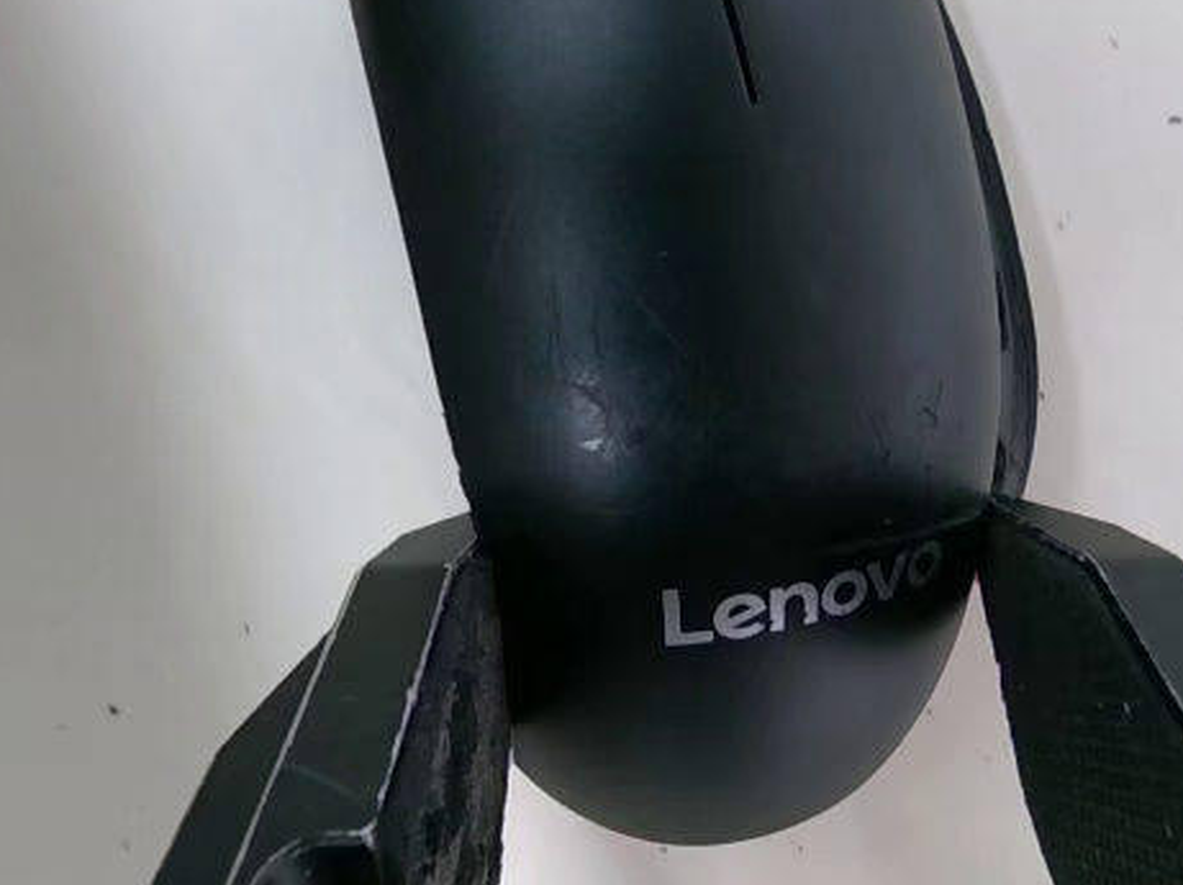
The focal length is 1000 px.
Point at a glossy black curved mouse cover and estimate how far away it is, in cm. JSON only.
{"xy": [665, 91], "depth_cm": 8.2}
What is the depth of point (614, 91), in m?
0.08
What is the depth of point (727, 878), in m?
0.12
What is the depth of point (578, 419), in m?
0.08
